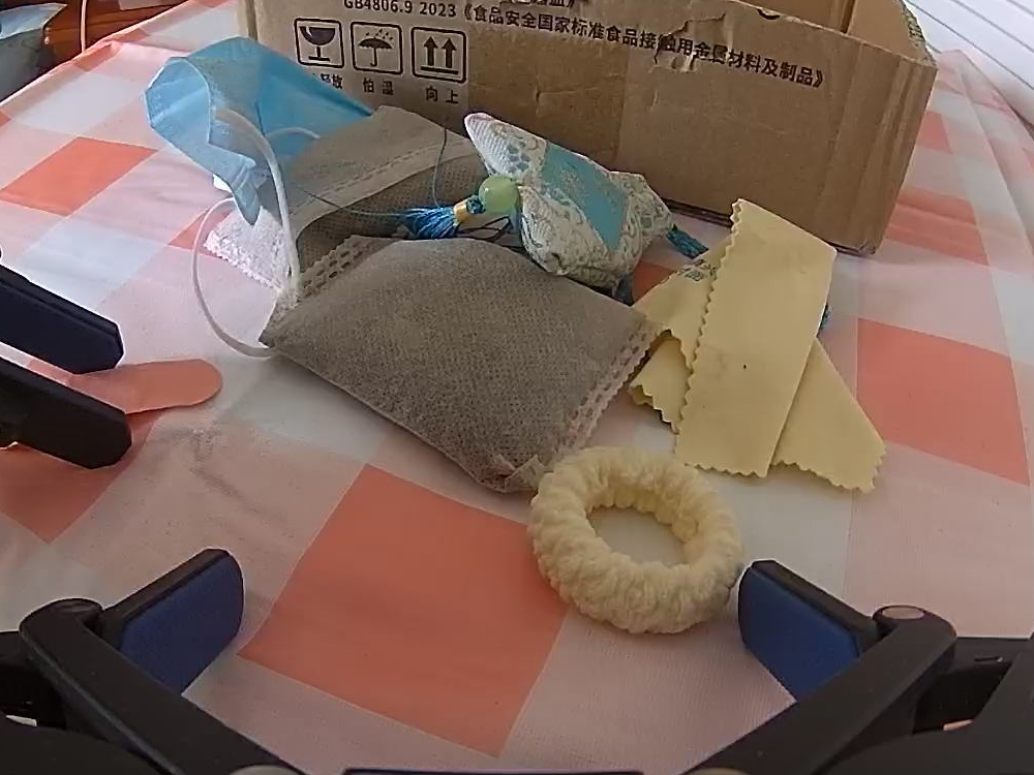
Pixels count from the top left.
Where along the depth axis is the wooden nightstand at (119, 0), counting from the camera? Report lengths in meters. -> Roughly 0.656 meters.
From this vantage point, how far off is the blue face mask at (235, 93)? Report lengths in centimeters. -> Somewhere near 19.7 centimeters.
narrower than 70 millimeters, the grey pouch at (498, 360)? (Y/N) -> Y
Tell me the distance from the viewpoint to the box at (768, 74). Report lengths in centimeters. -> It's about 21.8 centimeters away.
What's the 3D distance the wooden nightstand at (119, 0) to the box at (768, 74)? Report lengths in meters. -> They're about 0.712 meters apart.
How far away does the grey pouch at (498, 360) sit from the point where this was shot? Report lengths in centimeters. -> Looks like 18.3 centimeters.
